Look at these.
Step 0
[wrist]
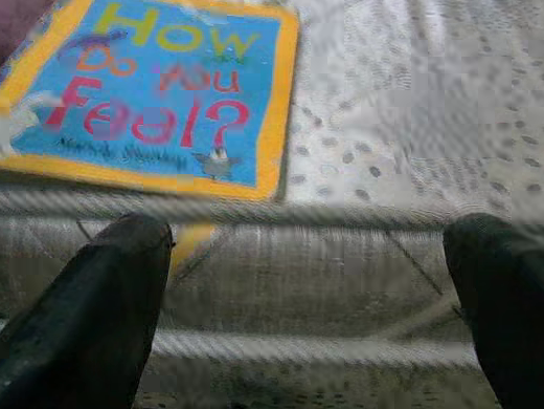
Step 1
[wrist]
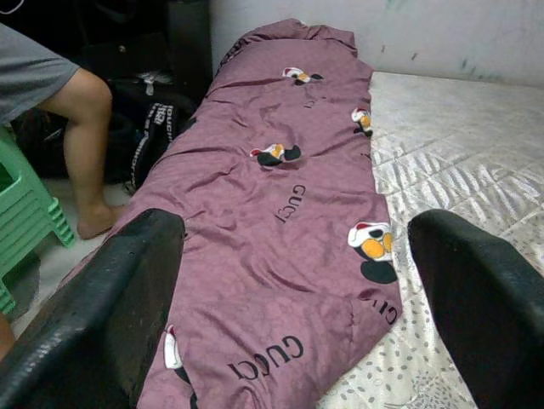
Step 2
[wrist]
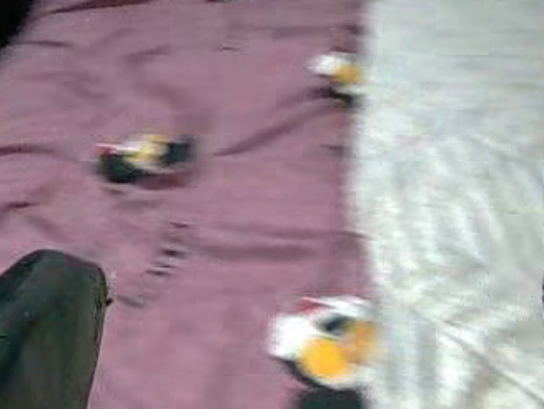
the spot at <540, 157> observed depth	30.5 in
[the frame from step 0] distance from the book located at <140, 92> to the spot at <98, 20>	3.2 in
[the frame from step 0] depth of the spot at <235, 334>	8.7 in
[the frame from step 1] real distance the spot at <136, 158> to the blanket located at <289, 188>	26.9 in
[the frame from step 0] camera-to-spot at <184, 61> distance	10.8 in
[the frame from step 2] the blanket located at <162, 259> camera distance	22.9 in
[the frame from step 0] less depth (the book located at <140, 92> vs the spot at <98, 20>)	the book located at <140, 92>
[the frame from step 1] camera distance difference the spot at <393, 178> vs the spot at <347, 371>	13.5 in
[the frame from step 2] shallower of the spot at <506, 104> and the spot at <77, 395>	the spot at <77, 395>
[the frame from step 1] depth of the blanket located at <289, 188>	26.3 in
